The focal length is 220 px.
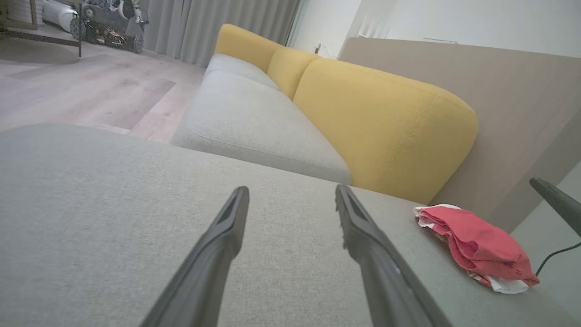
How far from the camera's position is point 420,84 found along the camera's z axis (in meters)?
0.711

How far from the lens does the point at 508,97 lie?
0.682 m

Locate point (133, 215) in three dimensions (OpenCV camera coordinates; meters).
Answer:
(-0.169, 0.045, 0.235)

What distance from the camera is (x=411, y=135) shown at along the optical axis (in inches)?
25.96

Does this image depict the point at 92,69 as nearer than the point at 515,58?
No

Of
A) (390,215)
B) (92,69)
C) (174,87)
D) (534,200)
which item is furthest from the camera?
(174,87)

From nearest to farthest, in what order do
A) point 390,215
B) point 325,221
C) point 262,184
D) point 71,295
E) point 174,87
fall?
point 71,295
point 325,221
point 262,184
point 390,215
point 174,87

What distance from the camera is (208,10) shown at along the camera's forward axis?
9.686 ft

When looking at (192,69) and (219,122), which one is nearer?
(219,122)

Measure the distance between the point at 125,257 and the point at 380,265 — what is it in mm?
222

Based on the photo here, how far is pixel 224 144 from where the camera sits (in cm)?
57.9

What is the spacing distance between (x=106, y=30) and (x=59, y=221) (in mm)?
3171

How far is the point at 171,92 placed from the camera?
1.807 meters

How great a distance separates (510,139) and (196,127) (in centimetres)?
93.6

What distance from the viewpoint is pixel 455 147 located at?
700 mm

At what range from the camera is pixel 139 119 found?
3.978 feet

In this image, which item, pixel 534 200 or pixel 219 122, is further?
pixel 534 200

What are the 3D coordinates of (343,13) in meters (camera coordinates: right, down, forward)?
(0.450, -1.353, 1.836)

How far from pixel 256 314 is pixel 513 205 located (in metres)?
0.886

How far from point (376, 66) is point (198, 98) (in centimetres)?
107.6

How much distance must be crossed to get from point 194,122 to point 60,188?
41.1 cm

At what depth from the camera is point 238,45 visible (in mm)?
2529

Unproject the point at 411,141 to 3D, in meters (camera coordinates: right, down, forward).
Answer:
(0.362, -0.098, 0.663)
